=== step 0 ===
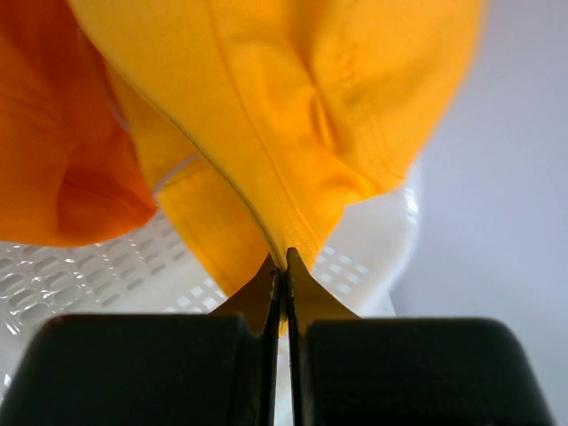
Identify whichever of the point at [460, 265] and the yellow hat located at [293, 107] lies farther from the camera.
point at [460, 265]

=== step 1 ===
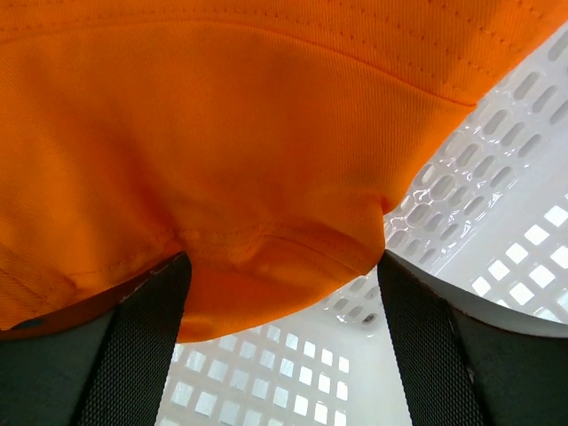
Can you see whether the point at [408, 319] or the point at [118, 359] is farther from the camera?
point at [408, 319]

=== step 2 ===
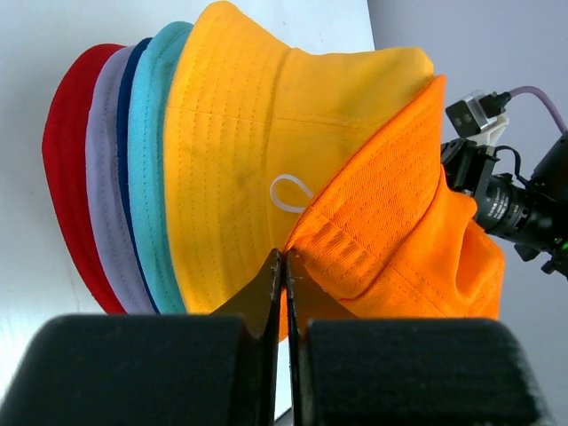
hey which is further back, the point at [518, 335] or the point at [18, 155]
point at [518, 335]

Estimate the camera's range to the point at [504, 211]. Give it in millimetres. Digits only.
315

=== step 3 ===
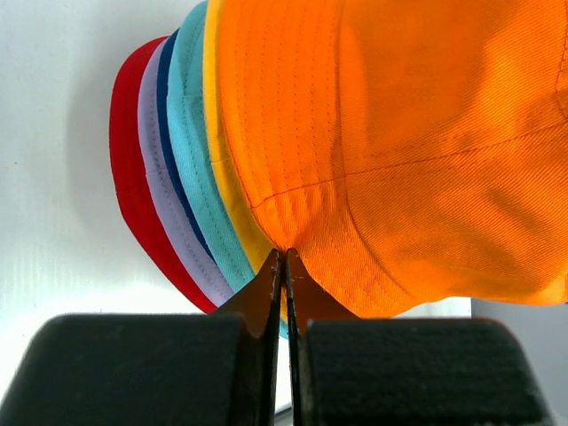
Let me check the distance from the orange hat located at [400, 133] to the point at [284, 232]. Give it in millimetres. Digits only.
60

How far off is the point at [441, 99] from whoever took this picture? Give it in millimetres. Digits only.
124

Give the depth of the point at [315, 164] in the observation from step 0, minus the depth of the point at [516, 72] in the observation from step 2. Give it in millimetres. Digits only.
-452

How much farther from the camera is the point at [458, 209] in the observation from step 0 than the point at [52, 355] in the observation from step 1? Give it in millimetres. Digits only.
265

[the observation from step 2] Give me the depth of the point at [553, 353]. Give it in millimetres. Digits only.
631

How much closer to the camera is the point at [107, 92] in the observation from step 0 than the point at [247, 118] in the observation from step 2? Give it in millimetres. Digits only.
44

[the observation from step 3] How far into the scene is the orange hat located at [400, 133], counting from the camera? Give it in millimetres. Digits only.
133

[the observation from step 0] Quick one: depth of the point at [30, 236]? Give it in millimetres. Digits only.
120

